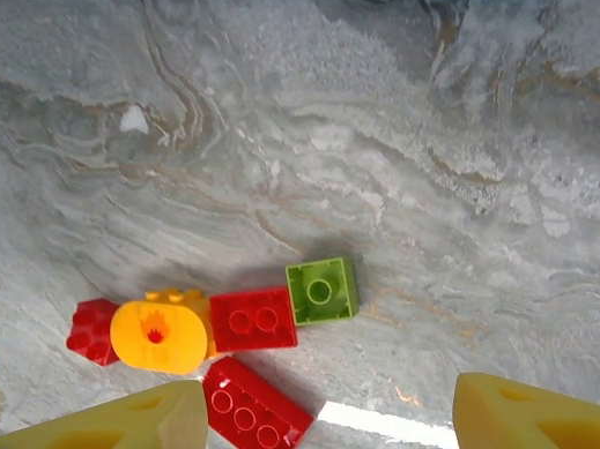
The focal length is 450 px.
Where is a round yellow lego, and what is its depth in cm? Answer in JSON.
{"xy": [158, 336], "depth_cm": 25.0}
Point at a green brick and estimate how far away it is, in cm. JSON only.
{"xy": [323, 289], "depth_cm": 23.9}
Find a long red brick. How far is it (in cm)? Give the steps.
Position in the image: (256, 414)
Edge pixels: (204, 378), (295, 447)
Apparent span = sqrt((295 - 204)**2 + (447 - 378)**2) = 114 px
True span ~ 6.3 cm
Depth = focal length * true span / apparent span = 450 * 6.3 / 114 = 24.9 cm
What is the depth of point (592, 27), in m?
0.217
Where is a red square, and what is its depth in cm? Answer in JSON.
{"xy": [253, 317], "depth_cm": 24.4}
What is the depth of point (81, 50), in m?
0.302
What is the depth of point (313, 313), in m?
0.241
